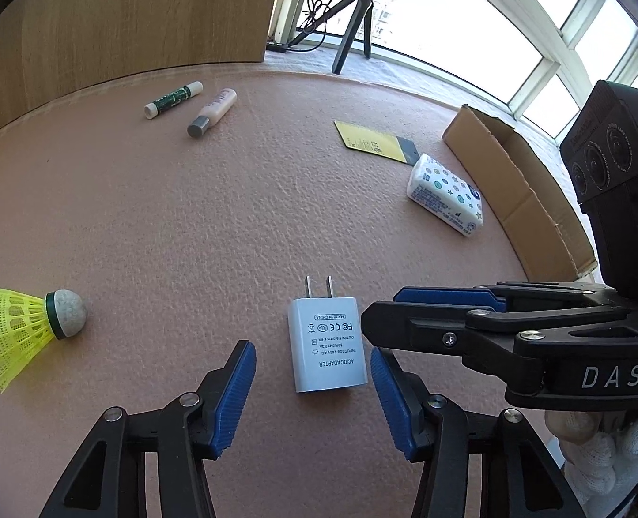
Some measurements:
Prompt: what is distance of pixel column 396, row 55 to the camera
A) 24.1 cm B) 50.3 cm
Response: B

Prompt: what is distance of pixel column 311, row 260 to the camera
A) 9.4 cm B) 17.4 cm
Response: B

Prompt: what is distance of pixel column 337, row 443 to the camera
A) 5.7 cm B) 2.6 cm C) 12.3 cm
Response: C

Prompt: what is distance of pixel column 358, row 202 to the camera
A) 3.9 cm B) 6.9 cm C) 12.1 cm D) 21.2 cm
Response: D

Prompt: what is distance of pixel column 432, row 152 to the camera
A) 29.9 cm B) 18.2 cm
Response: A

